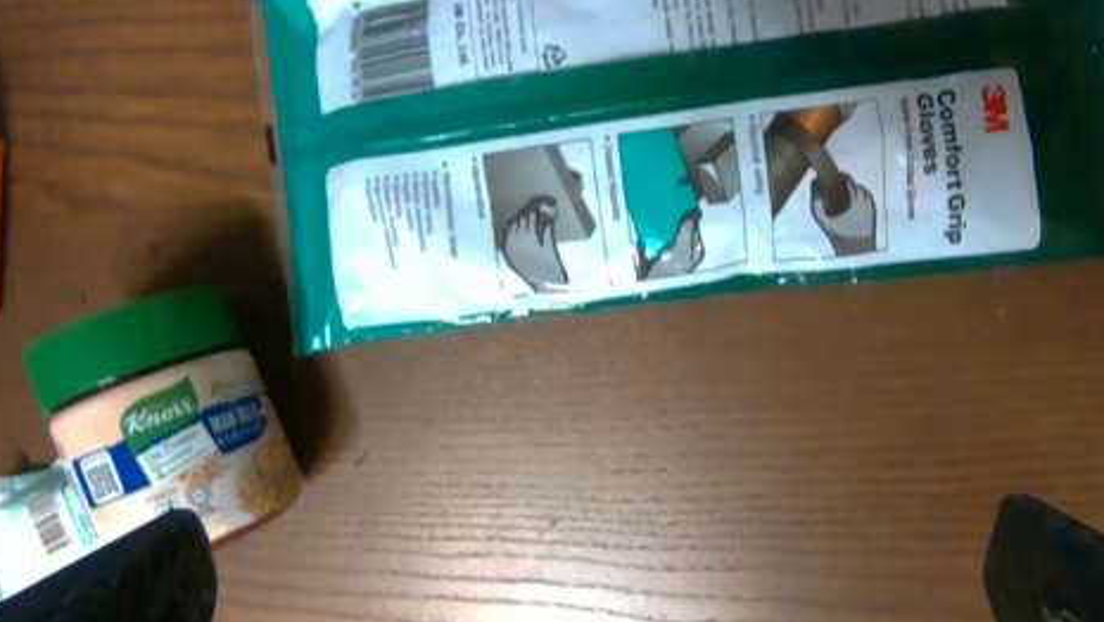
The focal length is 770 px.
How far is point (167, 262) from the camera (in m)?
0.308
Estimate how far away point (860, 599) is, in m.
0.275
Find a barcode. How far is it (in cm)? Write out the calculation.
Position in the image: (388, 43)
Edges: (387, 6), (395, 93)
Apparent size = √((395 − 387)² + (93 − 6)²) = 87 px
Actual size ≈ 3.3 cm
Depth = focal length × actual size ÷ apparent size = 770 × 3.3 ÷ 87 = 29.2 cm
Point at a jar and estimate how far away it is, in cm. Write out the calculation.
Position in the image: (167, 428)
Edges: (114, 308), (214, 542)
Apparent size = √((214 − 114)² + (542 − 308)²) = 254 px
Actual size ≈ 8.2 cm
Depth = focal length × actual size ÷ apparent size = 770 × 8.2 ÷ 254 = 24.9 cm
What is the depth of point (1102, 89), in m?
0.249
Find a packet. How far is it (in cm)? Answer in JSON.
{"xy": [815, 89], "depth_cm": 25.4}
